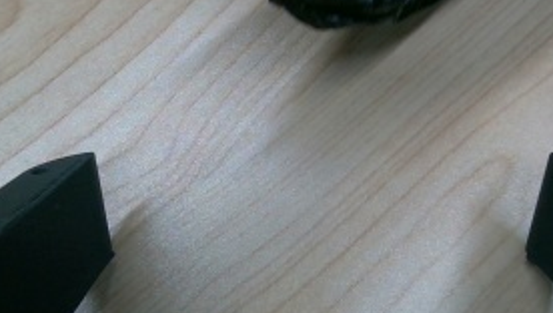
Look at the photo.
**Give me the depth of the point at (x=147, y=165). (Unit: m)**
Approx. 0.11 meters.

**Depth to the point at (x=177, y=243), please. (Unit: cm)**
Approx. 10 centimeters.

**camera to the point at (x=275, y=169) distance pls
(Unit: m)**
Approx. 0.10 meters.

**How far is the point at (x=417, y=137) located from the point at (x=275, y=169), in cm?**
Approx. 4 centimeters.

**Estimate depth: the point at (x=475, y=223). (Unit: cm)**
Approx. 10 centimeters.

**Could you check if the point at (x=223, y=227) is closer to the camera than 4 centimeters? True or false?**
False.

